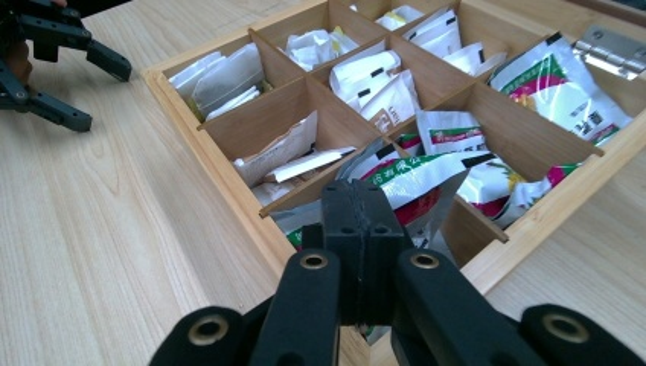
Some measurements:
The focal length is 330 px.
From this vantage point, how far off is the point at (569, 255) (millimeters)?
Close to 199 mm.
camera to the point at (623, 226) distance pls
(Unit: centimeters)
The point at (623, 226) sits about 20.7 cm away.
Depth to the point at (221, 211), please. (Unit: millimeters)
Roughly 235 mm.
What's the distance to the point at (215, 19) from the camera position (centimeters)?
It's roughly 40.1 cm from the lens.
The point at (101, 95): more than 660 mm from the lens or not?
No
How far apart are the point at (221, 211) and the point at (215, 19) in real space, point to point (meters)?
I'd say 0.280 m.
